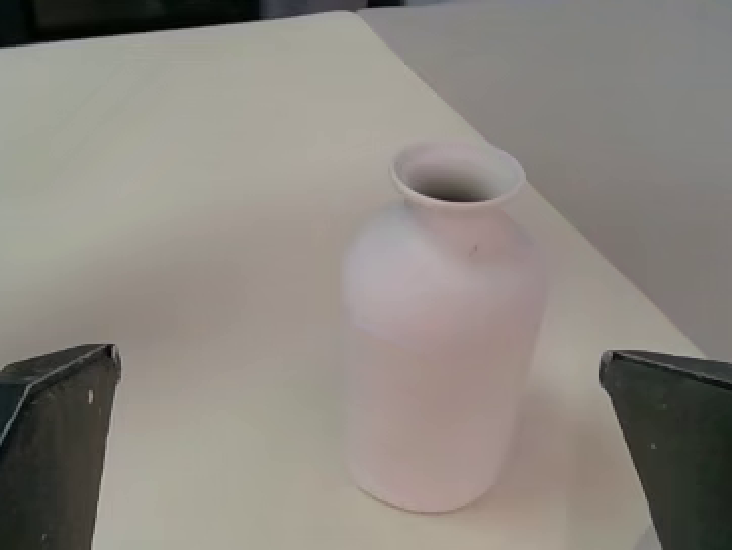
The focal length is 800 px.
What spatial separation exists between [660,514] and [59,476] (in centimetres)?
6.7

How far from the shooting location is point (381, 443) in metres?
0.318

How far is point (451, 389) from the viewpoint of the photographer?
0.294m

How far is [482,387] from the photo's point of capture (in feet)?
0.963

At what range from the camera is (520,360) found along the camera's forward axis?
0.971 feet

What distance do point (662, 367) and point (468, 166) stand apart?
20.8cm

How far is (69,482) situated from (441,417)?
0.229 m

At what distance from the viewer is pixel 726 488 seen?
0.081m

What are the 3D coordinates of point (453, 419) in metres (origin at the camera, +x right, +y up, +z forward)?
(0.032, -0.054, 0.301)

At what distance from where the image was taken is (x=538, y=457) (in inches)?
14.19

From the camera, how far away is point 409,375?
0.969 ft

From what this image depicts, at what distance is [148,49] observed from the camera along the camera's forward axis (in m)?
0.737

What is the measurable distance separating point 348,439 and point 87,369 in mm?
251

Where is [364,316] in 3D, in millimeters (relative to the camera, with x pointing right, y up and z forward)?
(-1, -15, 290)

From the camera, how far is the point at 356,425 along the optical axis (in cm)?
32.4

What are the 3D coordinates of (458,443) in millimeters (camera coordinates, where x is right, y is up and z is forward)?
(34, -64, 307)
